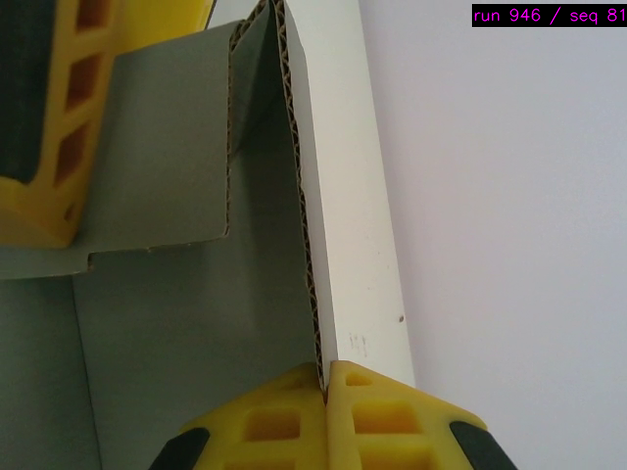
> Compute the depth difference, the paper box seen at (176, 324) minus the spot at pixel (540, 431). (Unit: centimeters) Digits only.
-29
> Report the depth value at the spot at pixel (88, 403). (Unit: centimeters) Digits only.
14
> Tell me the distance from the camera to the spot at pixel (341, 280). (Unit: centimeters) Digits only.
34
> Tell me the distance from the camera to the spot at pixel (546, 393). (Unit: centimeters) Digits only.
41
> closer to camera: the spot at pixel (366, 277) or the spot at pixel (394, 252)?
spot at pixel (366, 277)
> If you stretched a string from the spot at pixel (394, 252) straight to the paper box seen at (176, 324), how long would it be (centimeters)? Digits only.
38
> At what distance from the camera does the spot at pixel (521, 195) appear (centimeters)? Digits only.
38
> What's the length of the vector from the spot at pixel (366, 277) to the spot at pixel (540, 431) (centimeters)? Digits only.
26
